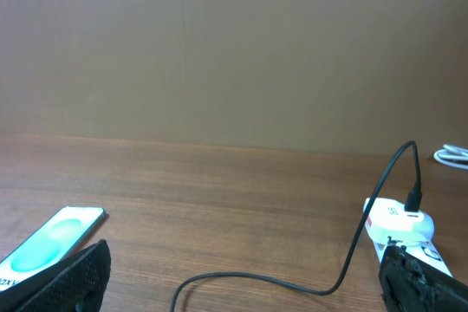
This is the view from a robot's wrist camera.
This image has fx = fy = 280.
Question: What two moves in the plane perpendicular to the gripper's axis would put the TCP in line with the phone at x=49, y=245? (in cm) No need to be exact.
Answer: left by 24 centimeters; down by 17 centimeters

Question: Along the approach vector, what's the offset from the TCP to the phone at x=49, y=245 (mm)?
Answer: 194 millimeters

